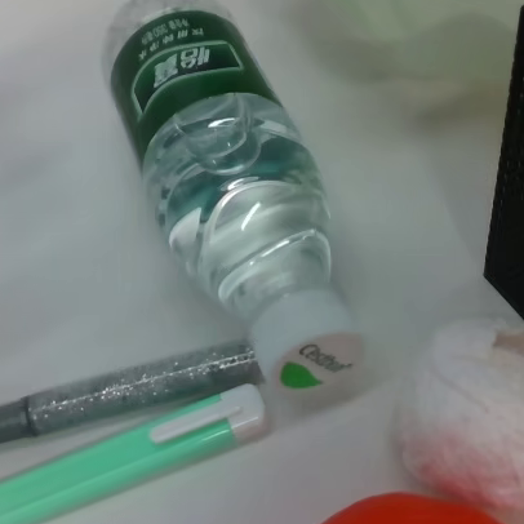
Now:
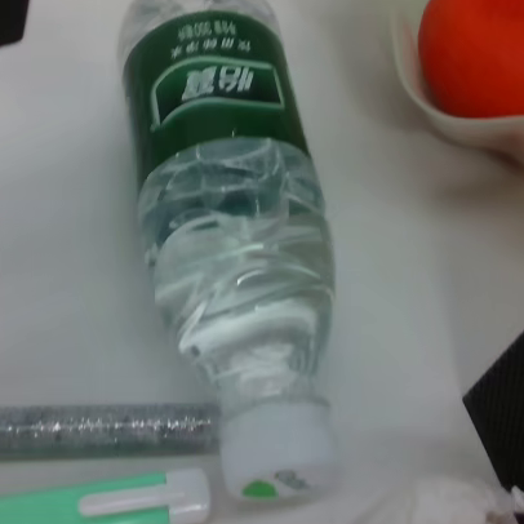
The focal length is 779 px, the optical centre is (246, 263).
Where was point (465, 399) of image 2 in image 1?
[485, 274]
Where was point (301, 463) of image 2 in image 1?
[320, 333]
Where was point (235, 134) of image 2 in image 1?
[203, 97]
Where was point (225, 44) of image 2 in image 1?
[180, 35]
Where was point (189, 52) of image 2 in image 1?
[152, 51]
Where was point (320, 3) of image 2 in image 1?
[277, 6]
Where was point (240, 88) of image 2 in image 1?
[200, 62]
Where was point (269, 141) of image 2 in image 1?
[232, 94]
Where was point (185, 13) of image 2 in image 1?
[144, 24]
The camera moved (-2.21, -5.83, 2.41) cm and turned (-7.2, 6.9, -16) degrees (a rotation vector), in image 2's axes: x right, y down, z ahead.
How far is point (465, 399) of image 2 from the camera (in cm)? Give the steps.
In image 1: (485, 274)
Lens distortion: small
Corrected for the turn = (485, 274) rotated by (7.2, -6.9, 16) degrees = (388, 229)
Shift in y = 229 - 399 = -170 px
Pixels from centre = 229 - 263 = -34 px
Depth = (focal length · move down - pixels from centre · move ahead) / shift = (779 · (-5.83) - (-34) · 2.41) / (-170) = (-4541.57 - (-81.94)) / (-170) = -4459.63 / (-170) = 26.2 cm
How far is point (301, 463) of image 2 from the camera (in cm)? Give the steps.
In image 1: (320, 333)
Lens distortion: small
Corrected for the turn = (320, 333) rotated by (7.2, -6.9, 16) degrees = (219, 241)
Shift in y = 241 - 463 = -222 px
Pixels from centre = 241 - 263 = -22 px
Depth = (focal length · move down - pixels from centre · move ahead) / shift = (779 · (-5.83) - (-22) · 2.41) / (-222) = (-4541.57 - (-53.02)) / (-222) = -4488.55 / (-222) = 20.2 cm
